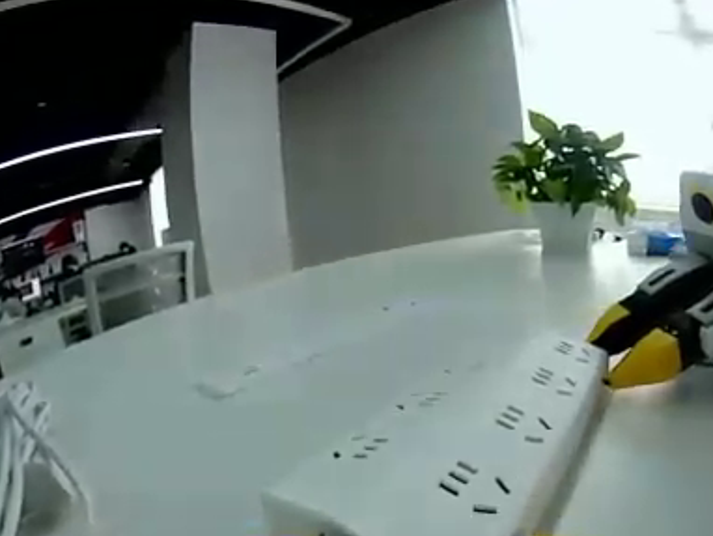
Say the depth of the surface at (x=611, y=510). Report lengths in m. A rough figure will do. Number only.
0.11
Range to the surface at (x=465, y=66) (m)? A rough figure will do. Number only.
2.40
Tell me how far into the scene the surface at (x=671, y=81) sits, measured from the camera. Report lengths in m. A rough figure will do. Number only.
1.57
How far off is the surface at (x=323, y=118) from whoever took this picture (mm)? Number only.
3299
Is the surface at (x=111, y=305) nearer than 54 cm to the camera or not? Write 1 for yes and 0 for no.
0
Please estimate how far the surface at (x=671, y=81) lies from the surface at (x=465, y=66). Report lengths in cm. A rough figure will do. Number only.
133
